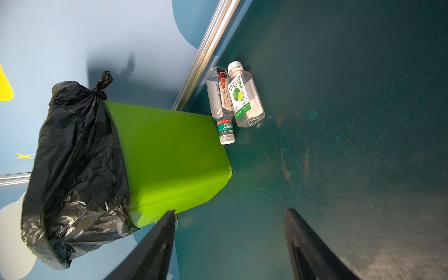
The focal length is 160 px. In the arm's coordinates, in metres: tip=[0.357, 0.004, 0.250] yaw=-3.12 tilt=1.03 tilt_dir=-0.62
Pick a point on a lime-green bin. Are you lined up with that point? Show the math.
Lime-green bin: at (169, 150)
Going straight down, the gripper lands at: (349, 171)
Error right in the image ≈ -0.312 m
Error up in the image ≈ 0.024 m
Image right, in the arm's axes = (cos(yaw), sin(yaw)) = (cos(-3.12), sin(-3.12)) = (-1.000, -0.022)
Image up, in the arm's axes = (-sin(yaw), cos(yaw)) = (0.022, -1.000)
Move = error right × image right + error up × image up = -0.312 × (-1.000, -0.022) + 0.024 × (0.022, -1.000) = (0.313, -0.017) m
New position = tip + move = (0.357, 0.004) + (0.313, -0.017) = (0.670, -0.013) m
Length of the move = √(0.313² + (-0.017)²) = 0.313 m
Lined up (within 0.02 m)? 0.313 ≥ 0.02, so no
